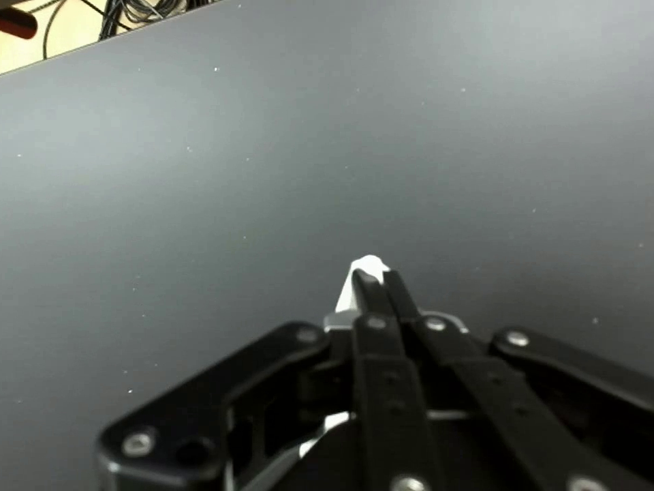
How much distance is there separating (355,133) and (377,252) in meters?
0.063

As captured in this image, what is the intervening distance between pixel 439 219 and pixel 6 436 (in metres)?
0.342

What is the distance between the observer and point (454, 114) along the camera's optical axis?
246 mm

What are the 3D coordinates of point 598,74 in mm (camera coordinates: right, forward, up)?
(118, 229, 75)

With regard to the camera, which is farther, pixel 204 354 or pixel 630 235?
pixel 204 354

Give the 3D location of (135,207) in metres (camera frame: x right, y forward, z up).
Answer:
(-0.117, 0.297, 0.023)

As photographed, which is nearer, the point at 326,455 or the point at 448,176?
the point at 326,455

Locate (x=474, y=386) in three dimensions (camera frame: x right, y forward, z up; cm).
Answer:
(2.8, 9.8, -2.7)

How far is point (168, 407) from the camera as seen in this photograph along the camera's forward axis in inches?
3.65

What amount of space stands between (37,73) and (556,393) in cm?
33.0

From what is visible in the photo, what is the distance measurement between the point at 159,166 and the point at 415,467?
25.6 centimetres

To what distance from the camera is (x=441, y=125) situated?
24.8 centimetres

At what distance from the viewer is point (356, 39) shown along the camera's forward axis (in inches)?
9.90

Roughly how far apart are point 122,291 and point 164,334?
0.039 meters

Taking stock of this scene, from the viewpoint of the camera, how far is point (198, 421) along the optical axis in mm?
90

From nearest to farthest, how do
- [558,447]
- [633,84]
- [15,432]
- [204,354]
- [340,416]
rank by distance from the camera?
[558,447] → [340,416] → [633,84] → [204,354] → [15,432]

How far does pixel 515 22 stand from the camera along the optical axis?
0.234 metres

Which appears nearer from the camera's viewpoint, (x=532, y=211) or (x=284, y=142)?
(x=532, y=211)

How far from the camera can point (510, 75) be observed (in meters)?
0.237

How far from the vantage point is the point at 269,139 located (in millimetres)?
270

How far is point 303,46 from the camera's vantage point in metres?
0.259

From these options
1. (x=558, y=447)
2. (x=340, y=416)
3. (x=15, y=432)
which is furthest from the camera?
(x=15, y=432)

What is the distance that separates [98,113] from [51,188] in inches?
2.38
